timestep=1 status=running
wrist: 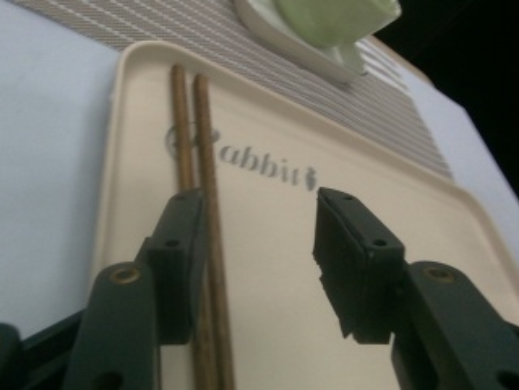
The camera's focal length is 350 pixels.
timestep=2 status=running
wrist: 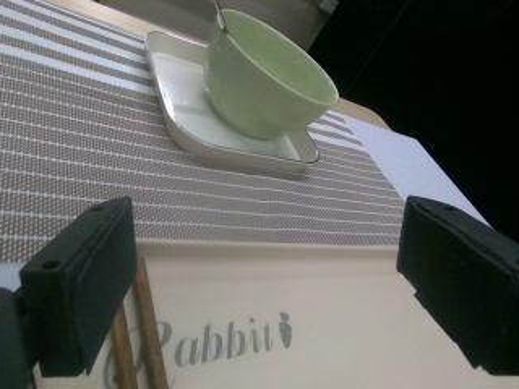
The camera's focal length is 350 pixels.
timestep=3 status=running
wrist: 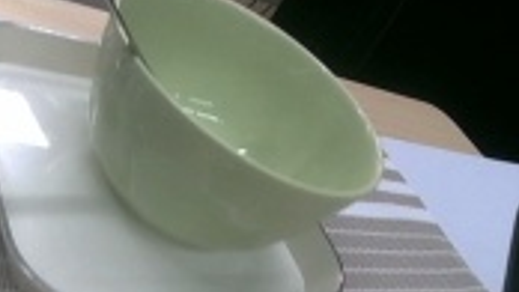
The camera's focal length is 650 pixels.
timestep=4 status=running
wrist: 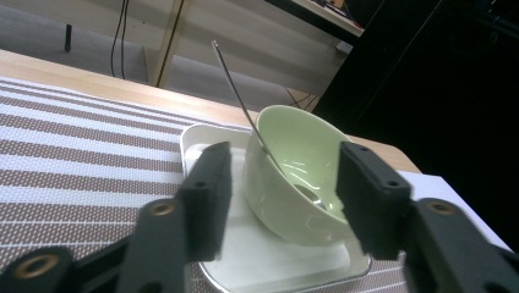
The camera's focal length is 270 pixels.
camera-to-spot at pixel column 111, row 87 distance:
29cm
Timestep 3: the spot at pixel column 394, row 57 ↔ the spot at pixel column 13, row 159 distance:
135cm
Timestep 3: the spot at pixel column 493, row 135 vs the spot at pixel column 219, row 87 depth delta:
108cm
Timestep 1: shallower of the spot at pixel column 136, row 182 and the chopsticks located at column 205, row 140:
the spot at pixel column 136, row 182
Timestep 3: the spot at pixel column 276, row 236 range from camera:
24cm
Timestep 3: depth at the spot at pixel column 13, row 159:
24cm
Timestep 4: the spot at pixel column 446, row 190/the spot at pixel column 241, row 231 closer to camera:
the spot at pixel column 241, row 231
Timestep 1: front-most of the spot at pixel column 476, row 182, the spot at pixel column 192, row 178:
the spot at pixel column 192, row 178
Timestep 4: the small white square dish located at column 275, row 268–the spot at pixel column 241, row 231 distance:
4cm
